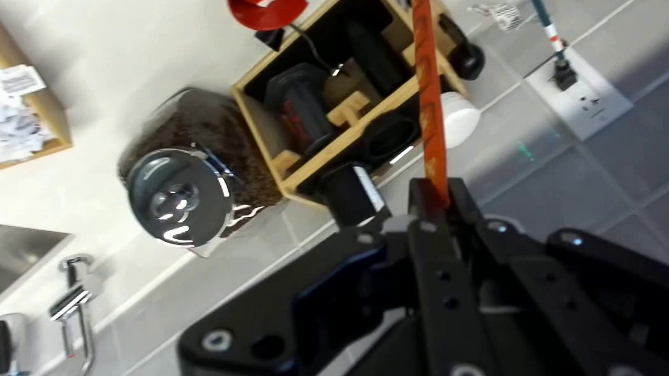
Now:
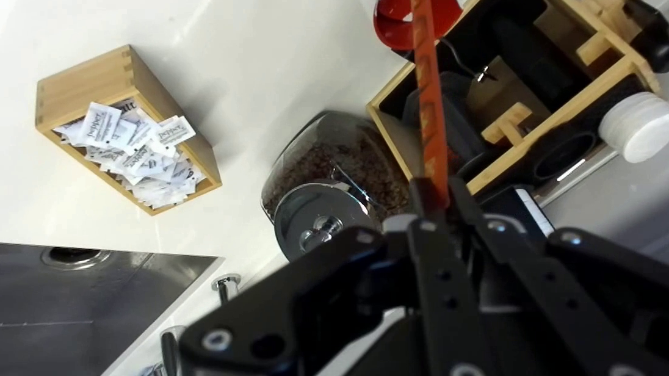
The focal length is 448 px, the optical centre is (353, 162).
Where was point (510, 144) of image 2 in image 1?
[349, 126]
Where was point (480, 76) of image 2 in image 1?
[335, 71]
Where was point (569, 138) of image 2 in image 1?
[393, 122]
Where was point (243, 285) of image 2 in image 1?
[98, 267]
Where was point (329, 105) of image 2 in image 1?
[194, 82]
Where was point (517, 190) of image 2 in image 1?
[355, 167]
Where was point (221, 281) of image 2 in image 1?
[69, 262]
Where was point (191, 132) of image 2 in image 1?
[40, 85]
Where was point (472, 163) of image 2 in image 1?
[319, 141]
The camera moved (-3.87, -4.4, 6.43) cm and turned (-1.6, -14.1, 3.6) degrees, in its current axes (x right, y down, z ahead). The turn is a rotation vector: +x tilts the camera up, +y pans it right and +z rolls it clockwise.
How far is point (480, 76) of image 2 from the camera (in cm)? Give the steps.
In image 1: (335, 71)
Lens distortion: small
With the camera's turn undone = (335, 71) rotated by (1.6, 14.1, -3.6) degrees = (440, 54)
Disparity in x = 440 - 480 = -40 px
Pixels from centre = 440 - 353 = 87 px
Depth = (focal length · move right - pixels from centre · move ahead) / disparity = (448 · (-3.87) - 87 · 6.43) / (-40) = (-1733.76 - 559.41) / (-40) = -2293.17 / (-40) = 57.3 cm
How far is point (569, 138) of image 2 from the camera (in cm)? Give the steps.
In image 1: (393, 122)
Lens distortion: small
With the camera's turn undone = (393, 122) rotated by (1.6, 14.1, -3.6) degrees = (506, 101)
Disparity in x = 506 - 569 = -63 px
Pixels from centre = 506 - 353 = 153 px
Depth = (focal length · move right - pixels from centre · move ahead) / disparity = (448 · (-3.87) - 153 · 6.43) / (-63) = (-1733.76 - 983.79) / (-63) = -2717.55 / (-63) = 43.1 cm
